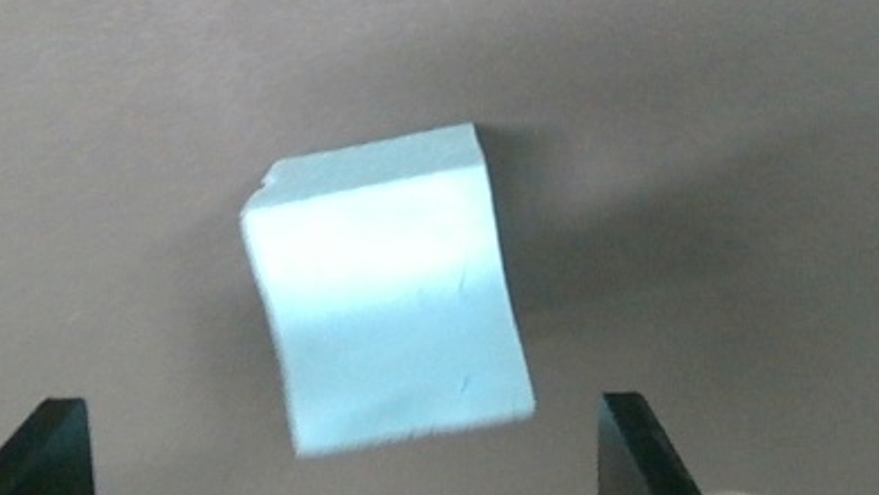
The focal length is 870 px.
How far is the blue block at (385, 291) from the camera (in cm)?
19.9
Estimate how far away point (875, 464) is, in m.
0.261
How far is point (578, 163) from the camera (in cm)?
24.8
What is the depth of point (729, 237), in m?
0.251
